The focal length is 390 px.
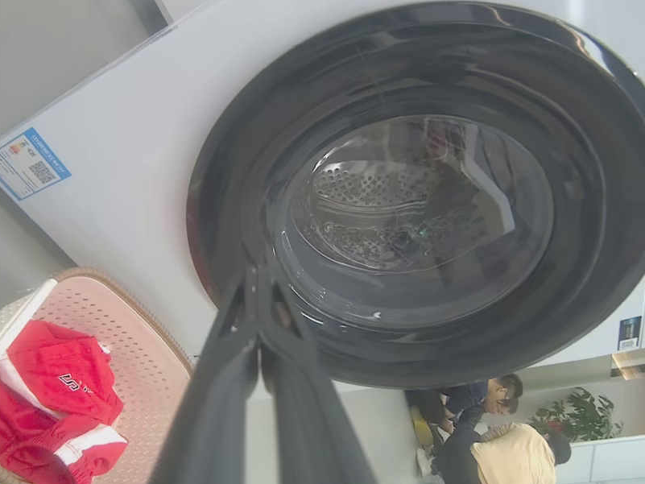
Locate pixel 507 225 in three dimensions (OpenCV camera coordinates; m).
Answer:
(0.202, -0.017, 0.470)

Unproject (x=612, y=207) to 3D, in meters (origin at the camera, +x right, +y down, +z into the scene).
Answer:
(0.261, -0.031, 0.395)

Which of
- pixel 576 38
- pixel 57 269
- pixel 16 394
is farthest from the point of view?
pixel 57 269

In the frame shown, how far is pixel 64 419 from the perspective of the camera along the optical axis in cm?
39.5

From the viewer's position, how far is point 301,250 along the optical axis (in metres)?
0.508

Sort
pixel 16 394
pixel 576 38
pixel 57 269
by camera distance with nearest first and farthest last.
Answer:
1. pixel 576 38
2. pixel 16 394
3. pixel 57 269

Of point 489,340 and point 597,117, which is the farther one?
point 489,340

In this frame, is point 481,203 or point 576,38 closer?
point 576,38

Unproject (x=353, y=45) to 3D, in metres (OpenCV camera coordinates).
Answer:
(0.025, -0.160, 0.332)

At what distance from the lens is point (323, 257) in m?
0.524

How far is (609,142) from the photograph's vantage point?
1.188 ft

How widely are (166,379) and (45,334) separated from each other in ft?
0.595

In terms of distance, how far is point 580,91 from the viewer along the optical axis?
1.125ft

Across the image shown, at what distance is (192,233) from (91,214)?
6.30 inches

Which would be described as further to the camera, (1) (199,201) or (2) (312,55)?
(1) (199,201)

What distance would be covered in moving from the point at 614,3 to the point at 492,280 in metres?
0.281

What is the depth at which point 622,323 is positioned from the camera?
53.3 cm

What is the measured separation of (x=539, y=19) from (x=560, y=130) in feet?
0.312

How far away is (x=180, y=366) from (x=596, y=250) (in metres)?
0.518

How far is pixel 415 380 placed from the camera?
524mm

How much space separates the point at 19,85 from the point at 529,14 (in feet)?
2.252

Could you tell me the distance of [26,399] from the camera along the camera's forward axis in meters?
0.397

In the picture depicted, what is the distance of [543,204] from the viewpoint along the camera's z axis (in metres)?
0.432
